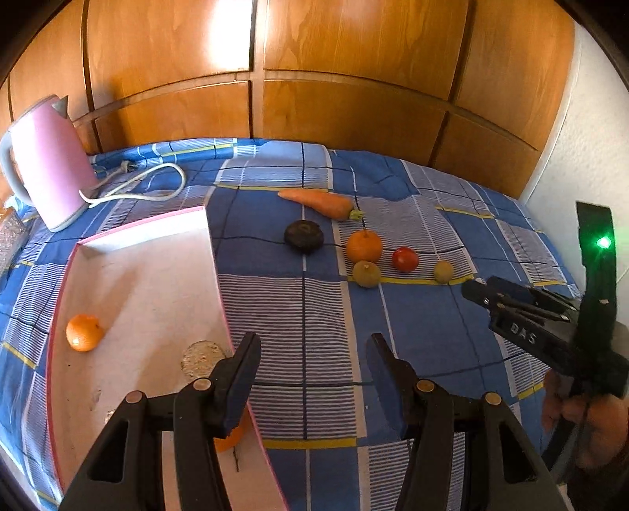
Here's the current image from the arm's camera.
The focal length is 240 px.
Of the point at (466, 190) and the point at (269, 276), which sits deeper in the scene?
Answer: The point at (466, 190)
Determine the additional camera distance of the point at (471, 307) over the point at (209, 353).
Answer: 83 mm
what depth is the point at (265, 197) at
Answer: 312 mm
